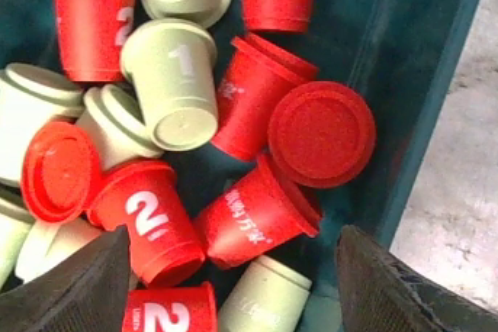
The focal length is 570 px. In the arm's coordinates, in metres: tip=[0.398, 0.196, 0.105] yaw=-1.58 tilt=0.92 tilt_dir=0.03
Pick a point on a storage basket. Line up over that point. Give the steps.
Storage basket: pixel (458, 0)
Going straight down, the gripper lands at: (236, 233)
Offset right in the picture ≈ 0.070 m
Offset up in the picture ≈ 0.072 m
Picture right, in the arm's axes = (cos(yaw), sin(yaw)) = (cos(-1.58), sin(-1.58)) = (-0.009, -1.000)
Picture up, in the arm's axes = (-sin(yaw), cos(yaw)) = (1.000, -0.009)
Move = offset right × picture right + offset up × picture up = 0.070 × (-0.009, -1.000) + 0.072 × (1.000, -0.009) = (0.071, -0.071) m
Goal = tip + move = (0.398, 0.196) + (0.071, -0.071) = (0.469, 0.125) m
Length of the move = √(0.071² + (-0.071)²) = 0.100 m
Lined up before the move (within 0.02 m)? 0.100 ≥ 0.02, so no
